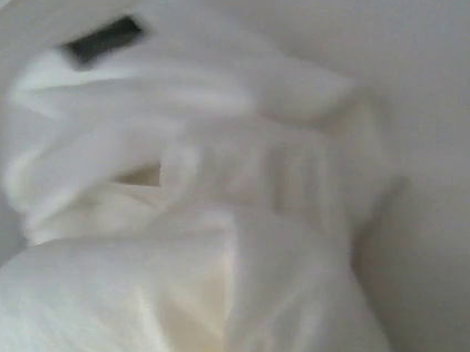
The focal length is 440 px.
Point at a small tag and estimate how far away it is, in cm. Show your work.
Pixel: (117, 35)
Edge pixels: (72, 56), (138, 26)
Size in the image = √((138 − 72)² + (56 − 26)²) = 72 px
Actual size ≈ 3.2 cm
Distance = focal length × actual size ÷ size in the image = 440 × 3.2 ÷ 72 = 19.6 cm
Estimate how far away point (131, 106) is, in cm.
19.4
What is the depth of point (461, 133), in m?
0.185
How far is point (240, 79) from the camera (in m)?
0.192
